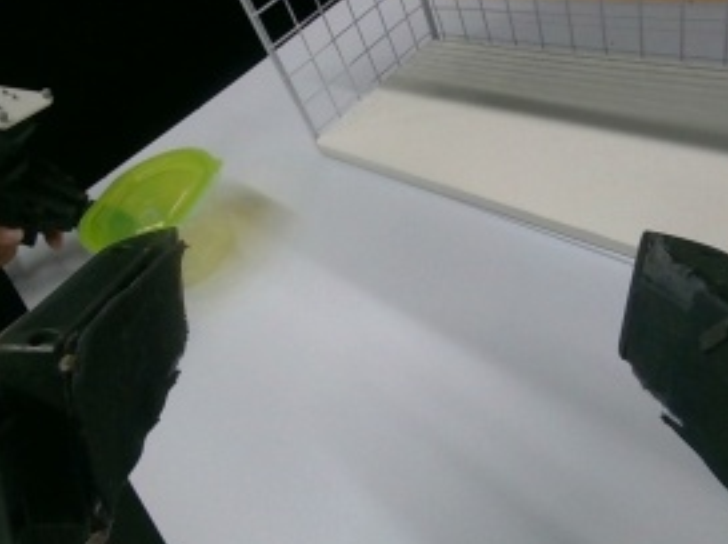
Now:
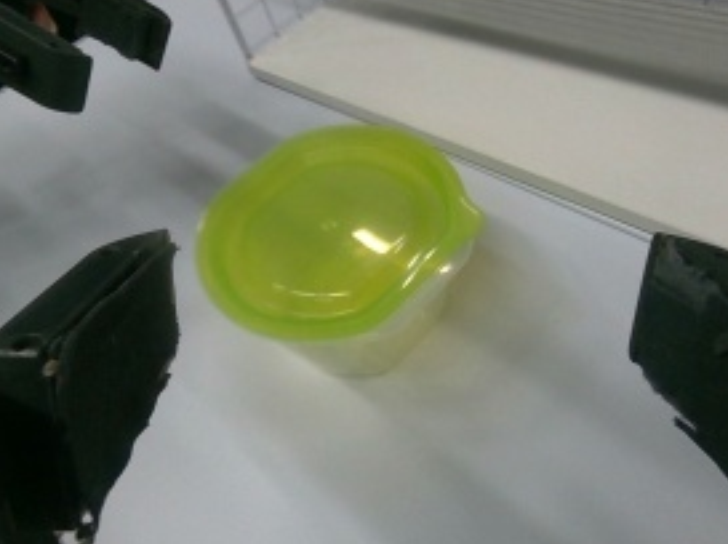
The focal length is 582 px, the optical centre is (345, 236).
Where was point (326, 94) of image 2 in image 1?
[386, 165]
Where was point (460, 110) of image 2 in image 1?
[504, 173]
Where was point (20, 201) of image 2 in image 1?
hidden
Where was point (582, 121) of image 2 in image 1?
[614, 176]
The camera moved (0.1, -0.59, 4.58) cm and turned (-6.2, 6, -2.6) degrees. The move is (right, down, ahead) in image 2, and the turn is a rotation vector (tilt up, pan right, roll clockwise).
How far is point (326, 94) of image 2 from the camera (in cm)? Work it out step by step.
Match in image 1: (386, 165)
Lens distortion: small
Without the rotation = (386, 165) rotated by (6.2, -6, 2.6) degrees = (330, 101)
Shift in y = 101 - 94 = 7 px, too small to triangulate
Depth by eye ≈ 36.1 cm
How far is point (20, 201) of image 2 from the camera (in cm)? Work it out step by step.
Match in image 1: hidden, so can't triangulate
Depth by eye ≈ 39.6 cm
